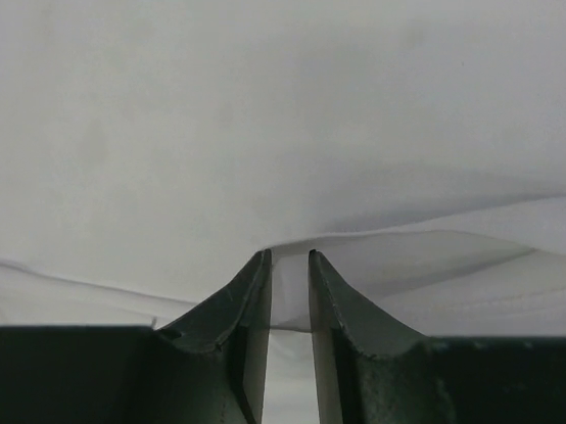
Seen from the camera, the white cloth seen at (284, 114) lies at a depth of 16.7 centimetres.
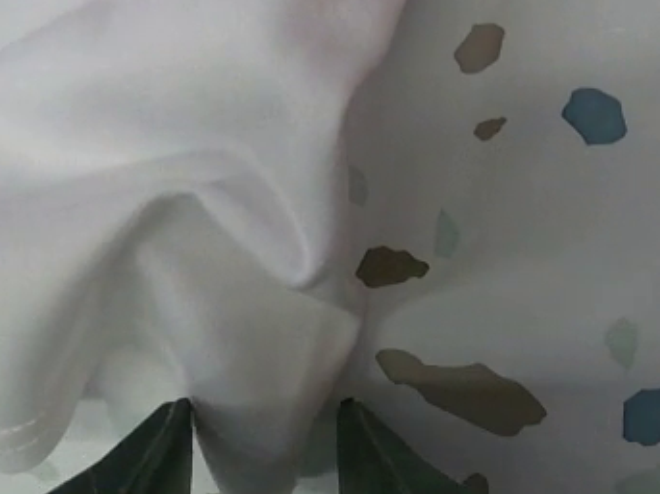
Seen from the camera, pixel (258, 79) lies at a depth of 11.6 centimetres.
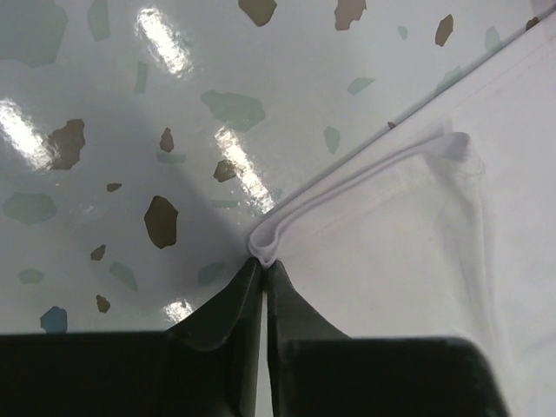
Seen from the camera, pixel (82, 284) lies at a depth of 12.8 centimetres.
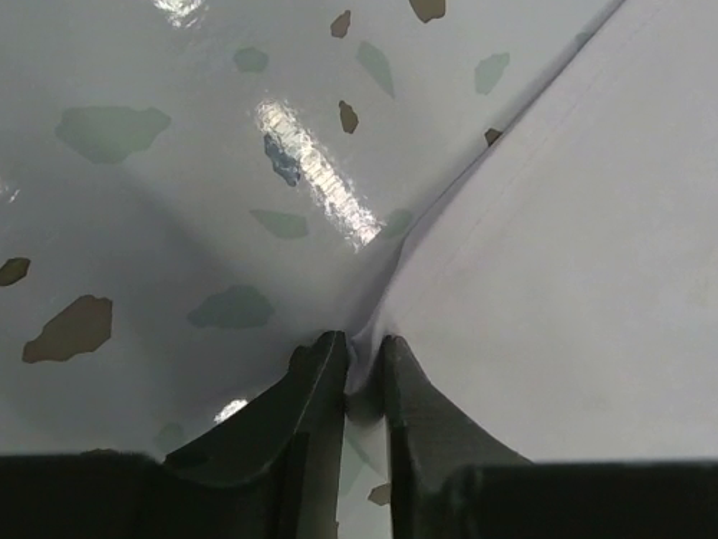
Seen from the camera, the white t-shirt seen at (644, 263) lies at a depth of 18.8 centimetres.
